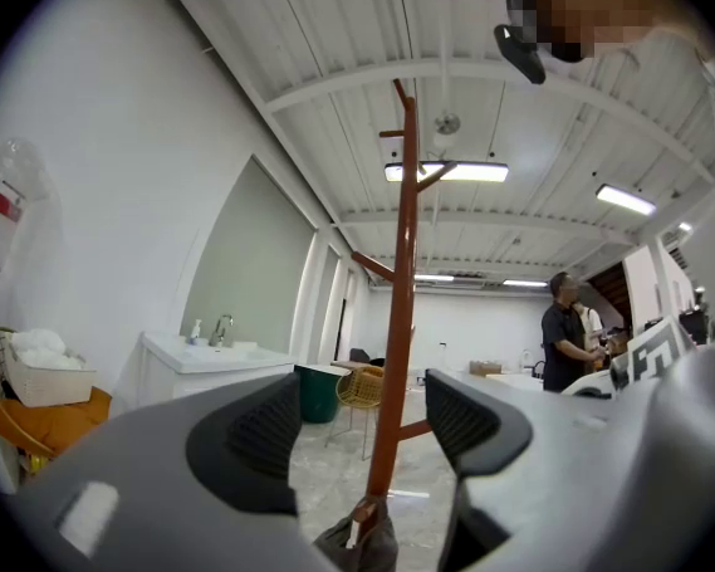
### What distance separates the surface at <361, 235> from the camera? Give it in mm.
About 3400 mm.

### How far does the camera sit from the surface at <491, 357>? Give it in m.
About 3.923 m.

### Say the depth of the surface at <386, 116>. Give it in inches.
About 51.3 in.

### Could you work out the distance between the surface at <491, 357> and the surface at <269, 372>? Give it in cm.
About 493.4 cm.

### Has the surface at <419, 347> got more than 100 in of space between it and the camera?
Yes.

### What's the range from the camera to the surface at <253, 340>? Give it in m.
About 1.678 m.

